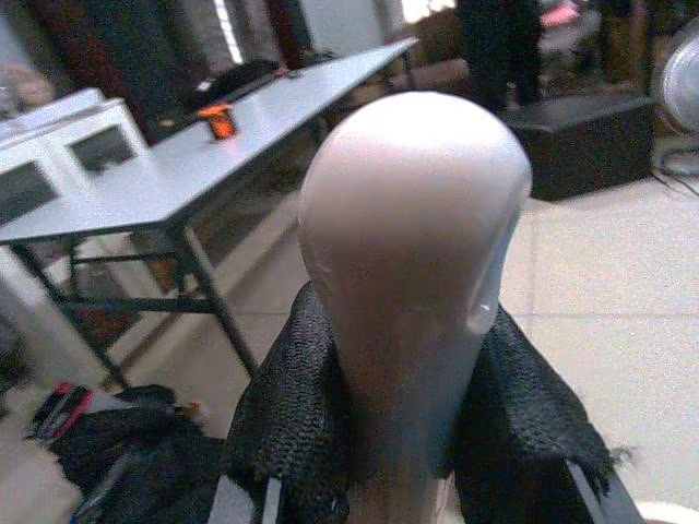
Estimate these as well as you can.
What's the z-distance of point (403, 459) from the camera, in centimetres? Tell me briefly.
About 6.8 cm from the camera.

How much distance separates the camera from point (333, 338), in centimetres? Tell me briefly.
Roughly 6.3 cm from the viewpoint.

What's the camera depth reading for point (510, 358), in centimetres? Tell me briefly.
Point (510, 358) sits about 6.6 cm away.

